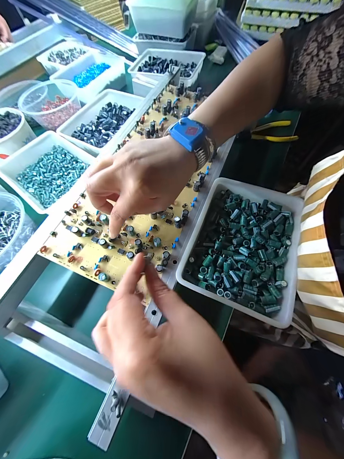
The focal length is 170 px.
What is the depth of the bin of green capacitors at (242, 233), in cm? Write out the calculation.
Edges: (280, 192), (232, 307)
Actual size ≈ 19.5 cm
Size in pixels = √((280 − 232)² + (307 − 192)²) = 125 px
Depth = focal length × actual size / size in pixels = 170 × 19.5 / 125 = 26.5 cm
